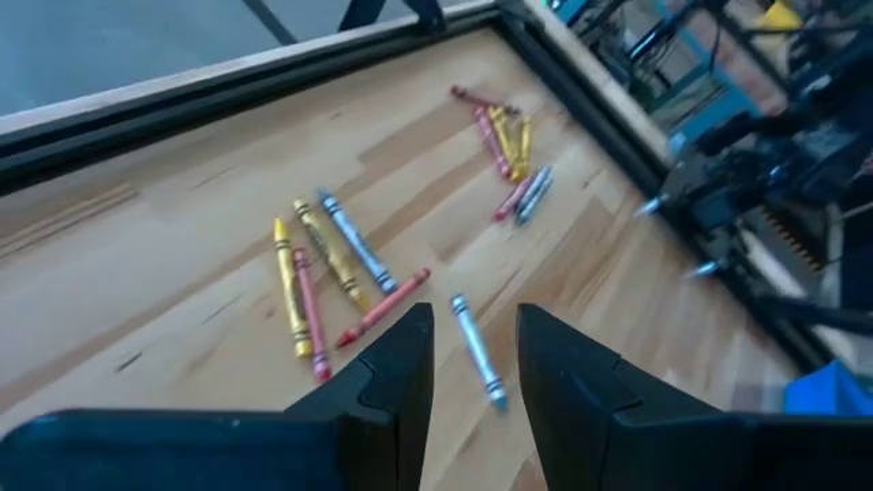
Operator: One statement says the yellow crayon at (280, 231) is right of the image centre; another says it is left. Which should be accepted, the second or the first?
Robot: The second
Operator: Which side of the yellow crayon at (280, 231) do I nudge, right or left, so it ends up farther from the middle of the image?
Robot: Right
